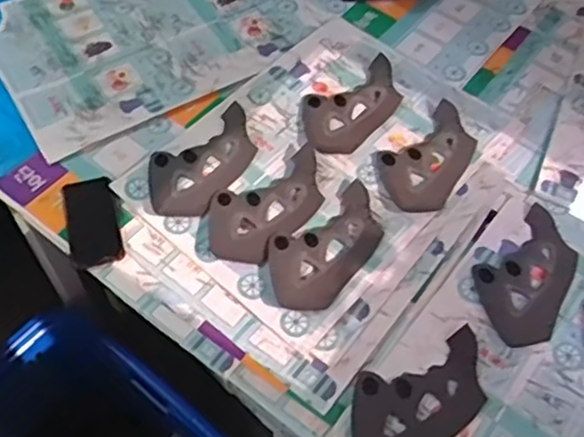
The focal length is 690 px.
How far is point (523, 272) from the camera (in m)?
0.979
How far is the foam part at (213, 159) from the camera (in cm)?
105.3
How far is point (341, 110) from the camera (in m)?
1.139
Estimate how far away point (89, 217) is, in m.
0.988
